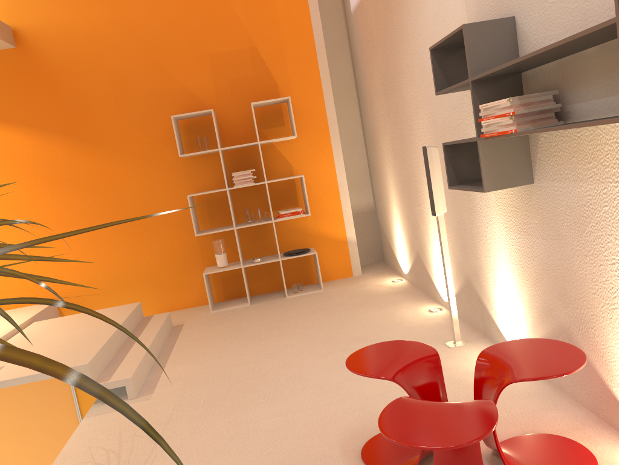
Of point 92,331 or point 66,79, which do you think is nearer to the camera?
point 92,331

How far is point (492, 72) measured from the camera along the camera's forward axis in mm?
2300

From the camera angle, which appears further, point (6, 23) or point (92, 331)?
point (6, 23)

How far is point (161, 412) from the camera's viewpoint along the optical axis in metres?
3.28

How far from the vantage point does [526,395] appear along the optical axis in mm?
2726

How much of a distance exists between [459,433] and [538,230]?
4.42ft

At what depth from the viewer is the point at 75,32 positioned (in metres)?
5.40

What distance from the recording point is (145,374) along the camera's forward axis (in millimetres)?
3904

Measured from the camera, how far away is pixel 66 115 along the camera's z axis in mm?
5488

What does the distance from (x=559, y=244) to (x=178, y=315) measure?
4.09m

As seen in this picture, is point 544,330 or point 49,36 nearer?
point 544,330

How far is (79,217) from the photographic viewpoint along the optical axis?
18.4 feet

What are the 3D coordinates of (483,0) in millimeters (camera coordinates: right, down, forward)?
(900, -1193, 2767)

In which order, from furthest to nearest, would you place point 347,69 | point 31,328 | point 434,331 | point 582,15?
point 347,69, point 31,328, point 434,331, point 582,15

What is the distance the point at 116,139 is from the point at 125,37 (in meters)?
1.04

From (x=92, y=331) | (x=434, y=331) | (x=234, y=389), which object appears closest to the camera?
(x=234, y=389)

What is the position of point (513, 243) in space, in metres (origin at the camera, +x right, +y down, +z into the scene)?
(1.12, 0.06, 2.94)

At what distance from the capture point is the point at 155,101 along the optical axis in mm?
5559

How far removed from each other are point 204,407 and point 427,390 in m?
1.57

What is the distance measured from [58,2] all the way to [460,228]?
4.53 metres

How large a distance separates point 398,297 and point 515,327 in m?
1.80

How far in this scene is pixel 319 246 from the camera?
5915mm

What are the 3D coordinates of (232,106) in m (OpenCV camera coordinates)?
(-0.81, -1.33, 5.64)
